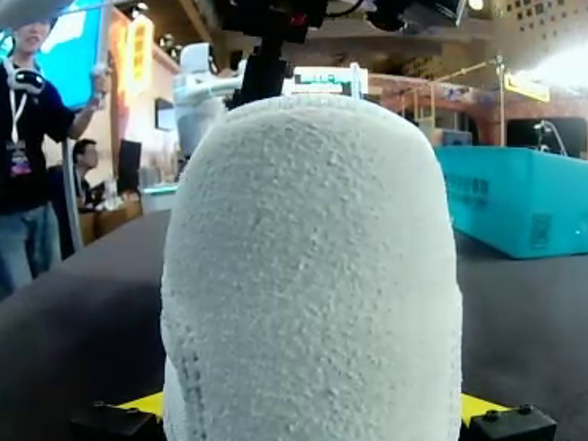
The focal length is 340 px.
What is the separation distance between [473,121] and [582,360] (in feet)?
21.375

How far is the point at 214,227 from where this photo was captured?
6.3 centimetres

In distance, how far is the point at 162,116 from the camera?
517.9 cm

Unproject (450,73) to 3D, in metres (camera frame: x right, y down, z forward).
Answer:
(3.042, -3.053, 5.719)

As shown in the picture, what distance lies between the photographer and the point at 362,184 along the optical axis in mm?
63

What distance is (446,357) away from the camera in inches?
2.35

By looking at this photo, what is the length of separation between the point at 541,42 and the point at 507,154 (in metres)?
6.706

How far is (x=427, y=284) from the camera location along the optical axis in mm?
62

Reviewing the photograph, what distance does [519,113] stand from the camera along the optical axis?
16.328 feet

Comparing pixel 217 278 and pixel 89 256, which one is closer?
pixel 217 278

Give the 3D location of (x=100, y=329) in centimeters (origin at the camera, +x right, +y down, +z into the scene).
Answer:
(-16.2, 8.3, 23.2)

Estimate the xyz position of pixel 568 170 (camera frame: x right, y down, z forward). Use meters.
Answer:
(0.356, -0.082, 0.328)

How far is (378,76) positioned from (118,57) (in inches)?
193.24

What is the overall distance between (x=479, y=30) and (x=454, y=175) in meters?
6.886

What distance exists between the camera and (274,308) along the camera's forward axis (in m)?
0.057

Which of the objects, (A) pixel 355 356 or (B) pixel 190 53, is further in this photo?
(B) pixel 190 53

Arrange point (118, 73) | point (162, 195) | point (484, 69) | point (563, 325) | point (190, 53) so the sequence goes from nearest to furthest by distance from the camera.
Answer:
point (563, 325)
point (162, 195)
point (190, 53)
point (118, 73)
point (484, 69)

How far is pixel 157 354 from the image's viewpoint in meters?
0.198

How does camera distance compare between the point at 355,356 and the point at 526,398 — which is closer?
the point at 355,356

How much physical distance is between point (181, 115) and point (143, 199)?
697mm

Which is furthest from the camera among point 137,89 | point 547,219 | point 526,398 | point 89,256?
point 137,89

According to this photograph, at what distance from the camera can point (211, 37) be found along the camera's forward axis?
604.3 centimetres

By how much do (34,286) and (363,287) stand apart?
1.470 feet
